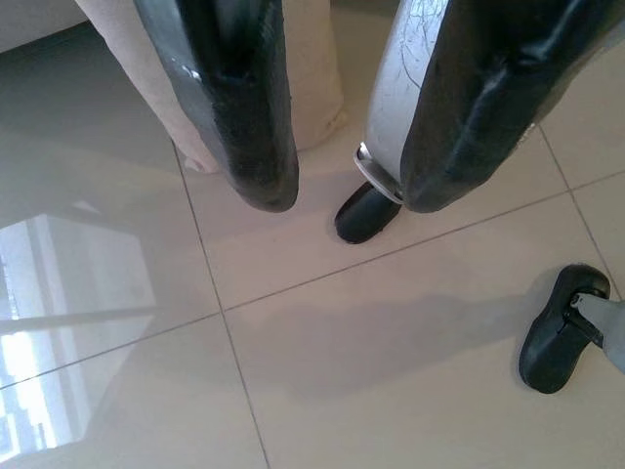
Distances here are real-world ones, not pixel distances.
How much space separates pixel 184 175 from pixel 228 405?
406 mm

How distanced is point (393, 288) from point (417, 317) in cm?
6.0

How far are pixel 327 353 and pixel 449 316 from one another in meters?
0.21

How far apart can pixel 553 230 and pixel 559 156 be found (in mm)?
129

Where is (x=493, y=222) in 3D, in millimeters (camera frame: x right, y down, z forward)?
(300, -31, 641)

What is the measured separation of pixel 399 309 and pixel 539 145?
14.38 inches

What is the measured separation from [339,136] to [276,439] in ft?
1.69

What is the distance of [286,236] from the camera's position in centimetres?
67.0

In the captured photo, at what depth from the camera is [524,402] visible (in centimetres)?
59.7

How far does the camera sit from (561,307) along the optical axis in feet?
1.93

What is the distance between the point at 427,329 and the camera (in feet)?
2.05

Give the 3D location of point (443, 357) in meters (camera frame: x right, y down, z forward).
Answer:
(0.208, 0.185, 0.615)

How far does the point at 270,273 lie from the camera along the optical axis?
2.181ft

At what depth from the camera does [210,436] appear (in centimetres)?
61.9

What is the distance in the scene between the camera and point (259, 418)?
2.056 feet

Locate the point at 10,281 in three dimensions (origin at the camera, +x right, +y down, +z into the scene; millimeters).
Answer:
(-559, 75, 705)

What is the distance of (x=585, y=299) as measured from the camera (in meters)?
0.55

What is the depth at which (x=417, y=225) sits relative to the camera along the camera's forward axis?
25.67 inches
